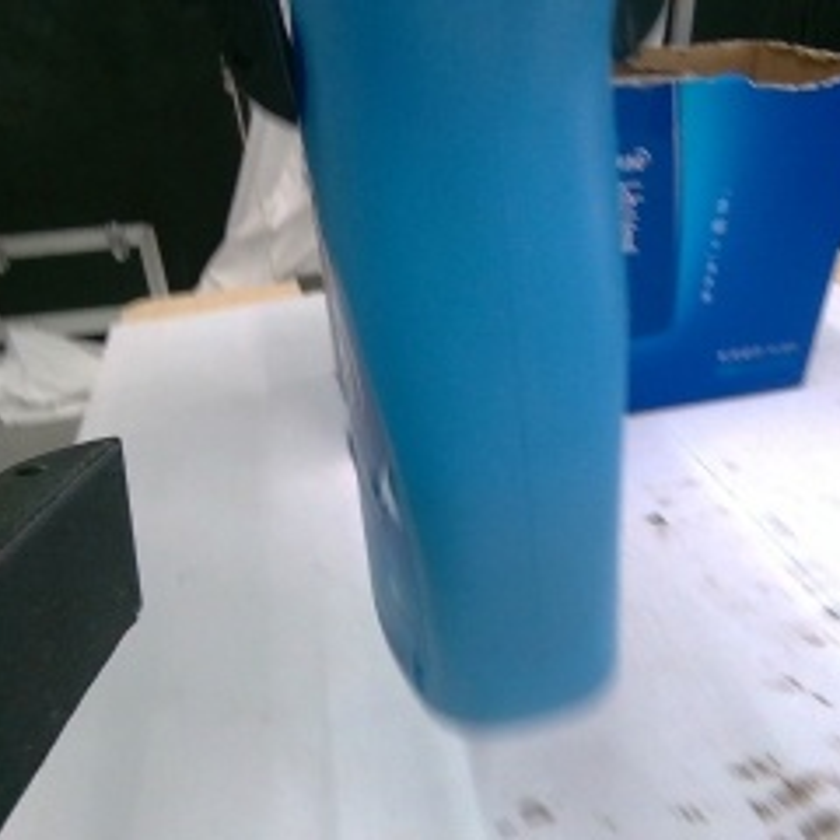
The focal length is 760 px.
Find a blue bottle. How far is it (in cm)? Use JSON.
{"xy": [456, 99], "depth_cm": 8.5}
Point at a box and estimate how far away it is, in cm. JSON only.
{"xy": [747, 113], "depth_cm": 32.4}
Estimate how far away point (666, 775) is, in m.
0.224
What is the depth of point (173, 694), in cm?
25.7
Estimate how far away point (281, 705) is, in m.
0.252
